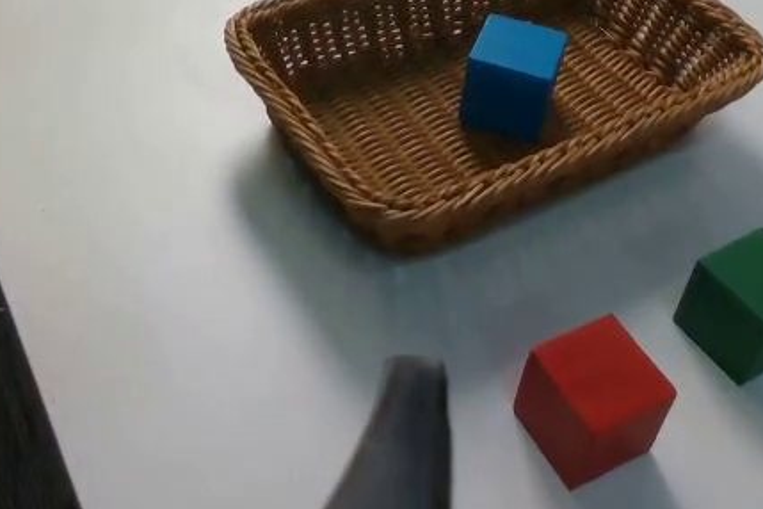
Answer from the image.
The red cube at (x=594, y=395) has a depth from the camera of 49 centimeters.
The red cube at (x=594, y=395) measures 7 centimeters across.
